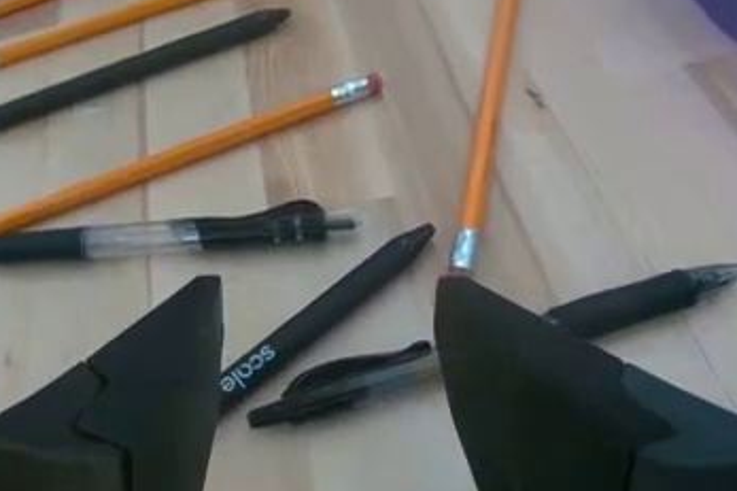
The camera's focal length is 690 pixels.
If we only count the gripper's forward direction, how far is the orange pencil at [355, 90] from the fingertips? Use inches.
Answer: about 6.3 in
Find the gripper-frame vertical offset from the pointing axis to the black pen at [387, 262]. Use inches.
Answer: 1.6 in down
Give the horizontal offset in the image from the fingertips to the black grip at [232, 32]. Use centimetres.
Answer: 2.6 cm left
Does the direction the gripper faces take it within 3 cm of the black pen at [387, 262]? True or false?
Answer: false
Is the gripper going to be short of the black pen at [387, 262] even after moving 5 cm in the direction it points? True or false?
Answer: true
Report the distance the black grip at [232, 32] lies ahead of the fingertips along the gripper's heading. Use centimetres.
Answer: about 20.1 cm
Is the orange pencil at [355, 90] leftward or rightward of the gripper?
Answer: right
